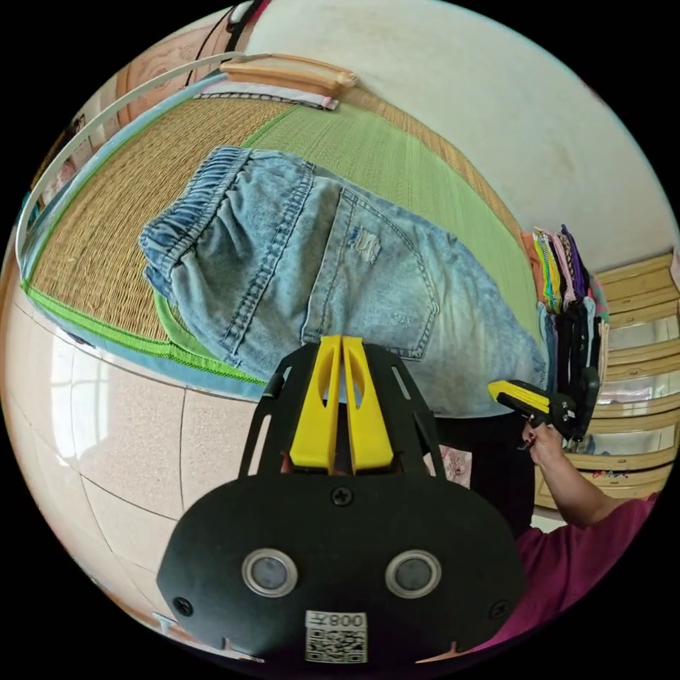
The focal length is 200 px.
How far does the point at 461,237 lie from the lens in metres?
0.673

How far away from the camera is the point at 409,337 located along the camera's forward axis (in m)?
0.438

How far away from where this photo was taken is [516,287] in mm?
892

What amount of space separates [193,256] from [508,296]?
4.022 ft

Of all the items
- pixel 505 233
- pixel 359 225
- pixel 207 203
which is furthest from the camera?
pixel 505 233

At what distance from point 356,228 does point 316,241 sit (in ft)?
0.346

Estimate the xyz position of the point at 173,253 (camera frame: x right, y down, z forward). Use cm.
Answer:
(-23.5, -12.4, 20.8)

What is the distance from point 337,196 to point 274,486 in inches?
17.65

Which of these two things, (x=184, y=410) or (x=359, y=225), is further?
(x=184, y=410)

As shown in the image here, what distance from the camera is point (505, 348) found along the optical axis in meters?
0.665

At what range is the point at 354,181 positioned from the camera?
0.493 m

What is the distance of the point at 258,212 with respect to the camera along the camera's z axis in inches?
10.08

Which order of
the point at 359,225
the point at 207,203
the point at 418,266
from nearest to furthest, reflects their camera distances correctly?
the point at 207,203
the point at 359,225
the point at 418,266

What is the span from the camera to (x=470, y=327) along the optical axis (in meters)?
0.563

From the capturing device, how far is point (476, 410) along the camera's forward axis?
0.531 meters

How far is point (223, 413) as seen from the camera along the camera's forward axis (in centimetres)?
114.0

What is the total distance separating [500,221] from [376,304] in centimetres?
140.7

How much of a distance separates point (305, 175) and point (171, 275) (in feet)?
0.954

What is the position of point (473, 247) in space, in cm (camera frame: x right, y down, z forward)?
(57.5, -40.4, 70.1)

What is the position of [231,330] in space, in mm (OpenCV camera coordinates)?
(-154, -15, 261)

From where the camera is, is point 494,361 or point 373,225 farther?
point 494,361

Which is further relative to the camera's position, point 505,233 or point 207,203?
point 505,233

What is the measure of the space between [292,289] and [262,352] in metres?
0.110
